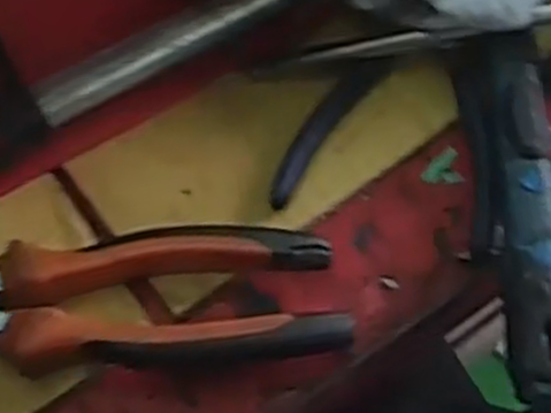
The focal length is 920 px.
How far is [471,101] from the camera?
0.384m

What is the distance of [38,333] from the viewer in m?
0.339

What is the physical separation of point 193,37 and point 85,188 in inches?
3.09

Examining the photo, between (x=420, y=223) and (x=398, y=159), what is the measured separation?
2.9cm

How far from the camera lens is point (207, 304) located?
368 mm

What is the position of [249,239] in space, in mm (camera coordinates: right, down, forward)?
(-10, 13, 357)

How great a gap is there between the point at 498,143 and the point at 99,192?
0.167m

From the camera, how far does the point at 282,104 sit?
15.46 inches

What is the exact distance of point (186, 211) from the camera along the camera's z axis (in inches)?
15.15

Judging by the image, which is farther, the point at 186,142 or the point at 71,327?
the point at 186,142

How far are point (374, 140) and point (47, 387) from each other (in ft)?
0.541

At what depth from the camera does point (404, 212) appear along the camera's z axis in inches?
15.18

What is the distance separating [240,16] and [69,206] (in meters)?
0.109

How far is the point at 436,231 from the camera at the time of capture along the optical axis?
0.382 m

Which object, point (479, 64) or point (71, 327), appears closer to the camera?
point (71, 327)

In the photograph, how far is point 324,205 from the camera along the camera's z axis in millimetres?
384

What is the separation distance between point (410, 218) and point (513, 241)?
4.9 cm

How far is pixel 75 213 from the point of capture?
1.274 ft

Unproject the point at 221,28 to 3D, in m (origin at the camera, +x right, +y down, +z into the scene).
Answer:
(-0.023, -0.077, 0.396)

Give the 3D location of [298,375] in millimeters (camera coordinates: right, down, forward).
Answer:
(9, 64, 354)

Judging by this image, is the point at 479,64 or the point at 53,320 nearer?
the point at 53,320
